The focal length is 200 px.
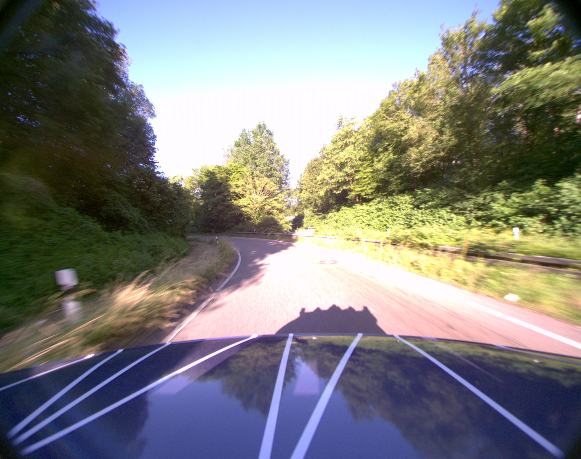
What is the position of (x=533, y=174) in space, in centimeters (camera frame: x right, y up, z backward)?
(1859, 443, -1569)

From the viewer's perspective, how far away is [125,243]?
830cm

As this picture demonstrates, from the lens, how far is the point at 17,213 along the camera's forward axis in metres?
6.50

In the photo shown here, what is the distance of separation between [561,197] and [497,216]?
3.68m

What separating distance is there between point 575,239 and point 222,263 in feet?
60.3

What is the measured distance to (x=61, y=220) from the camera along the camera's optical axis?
7828mm

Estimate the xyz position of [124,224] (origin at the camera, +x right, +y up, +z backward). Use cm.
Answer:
(-1107, 51, -1350)

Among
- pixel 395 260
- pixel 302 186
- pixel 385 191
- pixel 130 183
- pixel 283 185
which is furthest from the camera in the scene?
pixel 302 186

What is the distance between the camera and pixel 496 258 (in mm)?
4652

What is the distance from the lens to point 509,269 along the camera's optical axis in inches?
173

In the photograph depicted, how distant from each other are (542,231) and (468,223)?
21.2ft

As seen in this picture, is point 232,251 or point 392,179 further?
point 392,179

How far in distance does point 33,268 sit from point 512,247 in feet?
40.3

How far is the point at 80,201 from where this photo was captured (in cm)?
1322

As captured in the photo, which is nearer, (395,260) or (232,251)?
(395,260)

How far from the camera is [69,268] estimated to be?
5567mm

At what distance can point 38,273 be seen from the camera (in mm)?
5327

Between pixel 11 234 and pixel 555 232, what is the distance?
24.3 m

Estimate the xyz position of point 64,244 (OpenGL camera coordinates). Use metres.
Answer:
(-7.86, -0.44, -7.05)

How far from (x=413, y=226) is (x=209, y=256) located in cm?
2165

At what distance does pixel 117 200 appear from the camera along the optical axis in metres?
13.9

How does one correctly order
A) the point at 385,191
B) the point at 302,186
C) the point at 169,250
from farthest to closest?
the point at 302,186 > the point at 385,191 > the point at 169,250

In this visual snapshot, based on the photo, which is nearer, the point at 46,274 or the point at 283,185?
the point at 46,274
